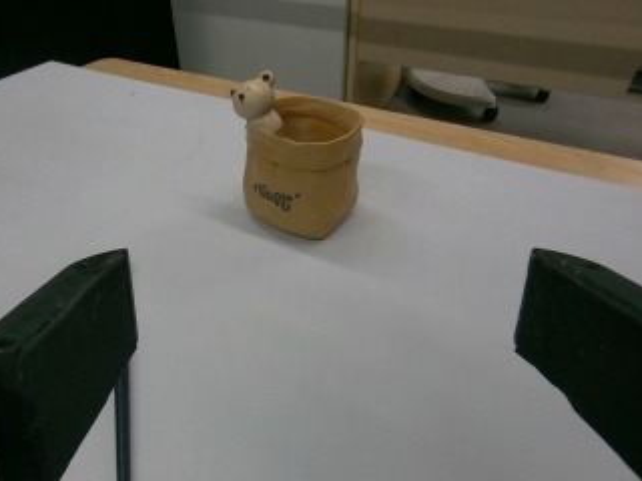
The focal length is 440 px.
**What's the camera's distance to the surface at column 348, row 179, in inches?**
about 11 in

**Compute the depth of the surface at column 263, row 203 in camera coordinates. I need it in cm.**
about 30 cm

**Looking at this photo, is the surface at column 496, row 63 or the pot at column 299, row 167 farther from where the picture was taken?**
the surface at column 496, row 63

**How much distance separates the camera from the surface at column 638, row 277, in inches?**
about 11 in

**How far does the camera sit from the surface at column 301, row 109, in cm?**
about 32 cm

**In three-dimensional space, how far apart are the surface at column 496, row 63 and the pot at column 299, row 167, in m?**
about 1.30 m

